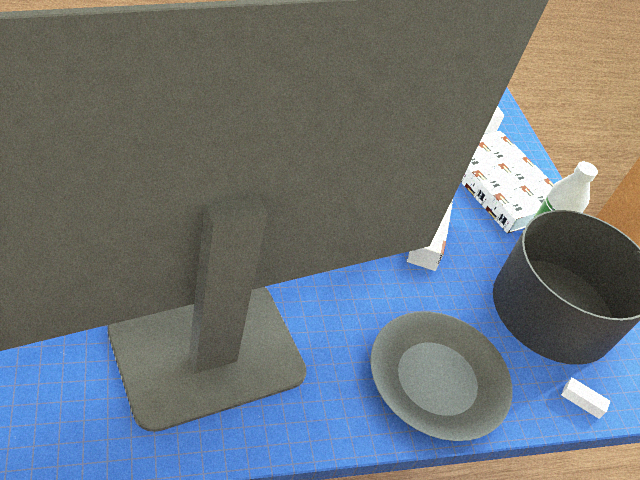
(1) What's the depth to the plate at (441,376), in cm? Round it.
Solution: The distance from the camera to the plate at (441,376) is 90cm.
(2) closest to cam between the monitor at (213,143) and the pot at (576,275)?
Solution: Between the pot at (576,275) and the monitor at (213,143), the nearer to the camera turns out to be the monitor.
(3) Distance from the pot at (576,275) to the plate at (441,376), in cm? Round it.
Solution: A straight line from the plate at (441,376) to the pot at (576,275) would be 33cm long.
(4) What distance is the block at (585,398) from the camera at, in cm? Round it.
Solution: Looking through the camera, the block at (585,398) is about 91cm away.
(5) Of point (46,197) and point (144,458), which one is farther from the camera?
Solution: As for point (144,458) and point (46,197), the farther away is point (144,458).
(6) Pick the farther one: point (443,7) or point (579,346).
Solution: Checking point (443,7) against point (579,346), the farther from the camera turns out to be point (579,346).
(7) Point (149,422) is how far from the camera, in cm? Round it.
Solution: The camera is separated from point (149,422) by 77cm.
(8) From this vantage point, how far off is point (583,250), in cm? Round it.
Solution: In camera coordinates, point (583,250) has a depth of 106cm.
